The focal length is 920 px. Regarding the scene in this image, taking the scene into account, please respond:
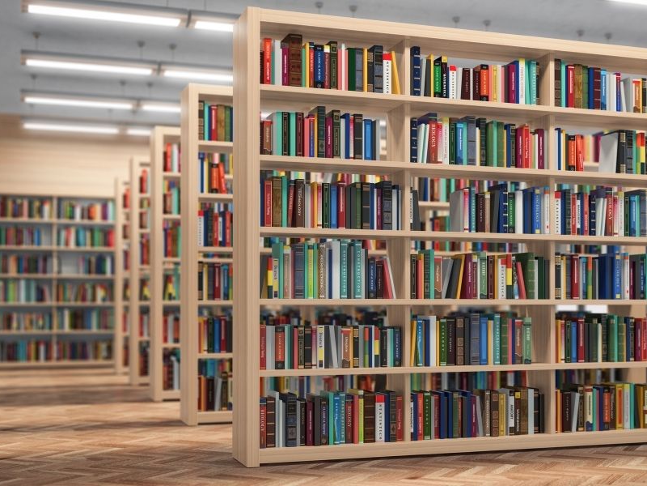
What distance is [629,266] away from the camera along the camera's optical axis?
5.90 metres

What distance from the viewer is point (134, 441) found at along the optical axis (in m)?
6.19

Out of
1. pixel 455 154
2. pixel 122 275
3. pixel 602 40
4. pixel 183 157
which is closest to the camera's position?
pixel 455 154

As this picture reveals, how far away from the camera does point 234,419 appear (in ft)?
17.8

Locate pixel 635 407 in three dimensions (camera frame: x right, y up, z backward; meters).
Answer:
(2.02, -1.06, -5.95)

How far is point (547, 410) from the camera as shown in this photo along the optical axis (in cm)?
573

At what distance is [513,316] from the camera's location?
21.2 ft

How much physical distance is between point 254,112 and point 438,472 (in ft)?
7.25

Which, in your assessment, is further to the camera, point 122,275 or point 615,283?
point 122,275

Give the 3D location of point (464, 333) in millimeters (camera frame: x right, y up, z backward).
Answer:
(850, -543, -5538)

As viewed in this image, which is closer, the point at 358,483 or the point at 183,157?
the point at 358,483

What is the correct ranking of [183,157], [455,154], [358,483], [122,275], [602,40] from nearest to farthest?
1. [358,483]
2. [455,154]
3. [183,157]
4. [602,40]
5. [122,275]

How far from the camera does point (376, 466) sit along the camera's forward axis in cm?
513

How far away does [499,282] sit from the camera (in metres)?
5.62

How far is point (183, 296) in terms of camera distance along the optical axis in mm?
7153

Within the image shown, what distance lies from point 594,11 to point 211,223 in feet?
12.5

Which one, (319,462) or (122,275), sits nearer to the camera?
(319,462)

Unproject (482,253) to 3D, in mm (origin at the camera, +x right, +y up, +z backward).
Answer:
(972, -62, -5626)

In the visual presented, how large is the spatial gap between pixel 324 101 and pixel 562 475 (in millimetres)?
2495

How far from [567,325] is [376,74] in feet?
6.46

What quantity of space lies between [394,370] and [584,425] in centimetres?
141

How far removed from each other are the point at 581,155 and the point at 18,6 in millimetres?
5060

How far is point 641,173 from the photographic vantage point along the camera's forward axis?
19.5 ft
